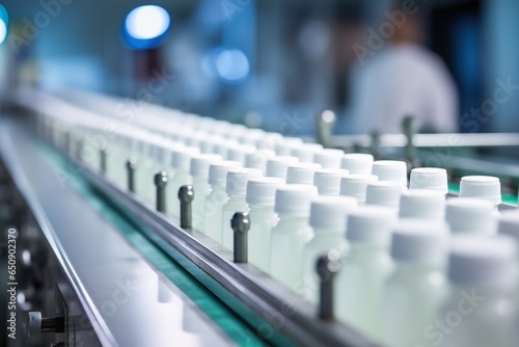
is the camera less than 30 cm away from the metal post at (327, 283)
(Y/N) N
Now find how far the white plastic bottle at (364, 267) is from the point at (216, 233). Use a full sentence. The straight-line distance between the point at (216, 233) and the white plastic bottle at (364, 267) is 31.2 cm.
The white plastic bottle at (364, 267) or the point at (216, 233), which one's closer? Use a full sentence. Out of the point at (216, 233) and the white plastic bottle at (364, 267), closest to the camera is the white plastic bottle at (364, 267).
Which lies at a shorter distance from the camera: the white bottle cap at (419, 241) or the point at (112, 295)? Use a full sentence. Depth-wise, of the white bottle cap at (419, 241) and the point at (112, 295), the nearer is the white bottle cap at (419, 241).
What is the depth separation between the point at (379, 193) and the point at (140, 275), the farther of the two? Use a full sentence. The depth of the point at (140, 275) exceeds that of the point at (379, 193) by 19.3 cm.
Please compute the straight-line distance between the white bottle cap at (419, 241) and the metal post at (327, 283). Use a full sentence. The distance separating the white bottle cap at (419, 241) and the metal post at (327, 283) is roughly 6.5 cm.
